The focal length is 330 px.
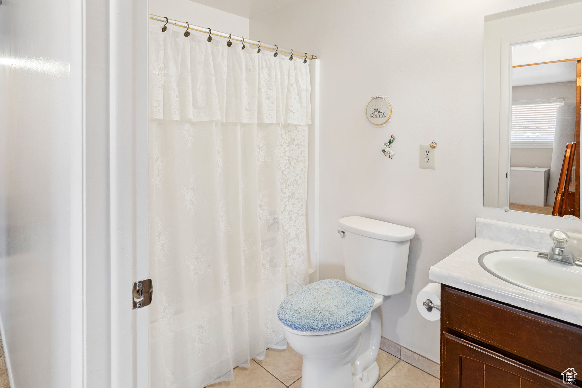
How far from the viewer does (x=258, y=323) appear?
1.97 metres

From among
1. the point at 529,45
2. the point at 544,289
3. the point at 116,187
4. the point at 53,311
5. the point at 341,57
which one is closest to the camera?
the point at 116,187

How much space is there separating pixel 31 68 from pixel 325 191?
1656 mm

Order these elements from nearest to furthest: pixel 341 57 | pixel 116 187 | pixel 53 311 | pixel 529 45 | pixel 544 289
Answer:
pixel 116 187 < pixel 53 311 < pixel 544 289 < pixel 529 45 < pixel 341 57

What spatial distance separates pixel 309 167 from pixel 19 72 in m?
1.56

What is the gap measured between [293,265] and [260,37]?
1750 mm

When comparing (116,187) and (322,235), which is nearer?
(116,187)

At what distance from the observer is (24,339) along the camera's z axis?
4.07ft

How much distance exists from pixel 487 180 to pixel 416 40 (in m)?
0.80

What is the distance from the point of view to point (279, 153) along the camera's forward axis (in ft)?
6.69

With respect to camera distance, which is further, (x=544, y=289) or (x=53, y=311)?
(x=544, y=289)

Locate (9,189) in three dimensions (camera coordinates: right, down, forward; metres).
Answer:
(-1.37, -0.02, 1.62)

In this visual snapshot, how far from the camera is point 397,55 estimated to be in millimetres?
1806

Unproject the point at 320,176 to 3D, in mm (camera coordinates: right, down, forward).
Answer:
(203, -122, 2281)

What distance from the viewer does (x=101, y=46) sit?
1.90 feet

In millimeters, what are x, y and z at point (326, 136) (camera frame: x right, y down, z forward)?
(232, -378, 2209)

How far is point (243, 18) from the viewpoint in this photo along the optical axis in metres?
2.62

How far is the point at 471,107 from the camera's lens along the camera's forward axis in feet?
5.12

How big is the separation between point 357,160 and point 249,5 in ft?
4.45

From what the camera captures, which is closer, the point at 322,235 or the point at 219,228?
the point at 219,228

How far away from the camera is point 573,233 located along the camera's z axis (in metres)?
1.33

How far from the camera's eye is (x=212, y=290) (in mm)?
1743

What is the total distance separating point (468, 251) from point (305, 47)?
5.42 ft
